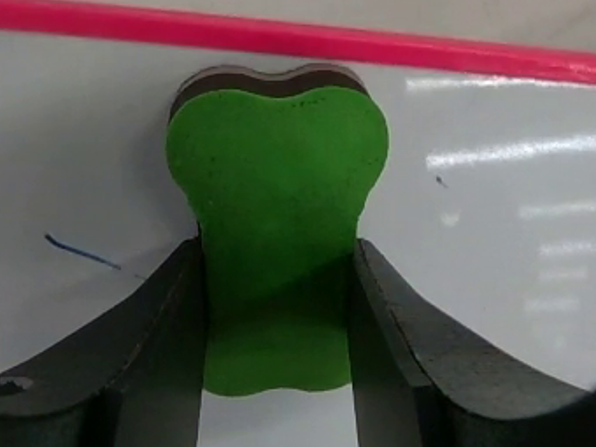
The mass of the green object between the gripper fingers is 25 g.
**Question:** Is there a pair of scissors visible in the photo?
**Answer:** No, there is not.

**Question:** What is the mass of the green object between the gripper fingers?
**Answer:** The mass of the green object is 25 g.

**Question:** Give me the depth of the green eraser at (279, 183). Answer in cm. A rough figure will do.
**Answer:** roughly 13 cm

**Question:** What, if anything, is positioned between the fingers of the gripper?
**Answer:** A green object with a wavy outline, resembling a whiteboard eraser, is between the gripper's fingers.

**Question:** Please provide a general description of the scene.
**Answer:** A green, bone-shaped object resembling an eraser lies against a glossy white surface, between two dark gripper fingers. A bright pinkish-red strip runs across the top of the view. The white surface bears a short blue mark, a small dark mark and several reflections of light.

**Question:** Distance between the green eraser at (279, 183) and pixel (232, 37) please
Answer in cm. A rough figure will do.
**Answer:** roughly 3 cm

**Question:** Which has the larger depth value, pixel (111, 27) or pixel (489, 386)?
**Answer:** pixel (111, 27)

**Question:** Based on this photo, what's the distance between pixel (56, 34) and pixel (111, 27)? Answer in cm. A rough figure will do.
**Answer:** roughly 1 cm

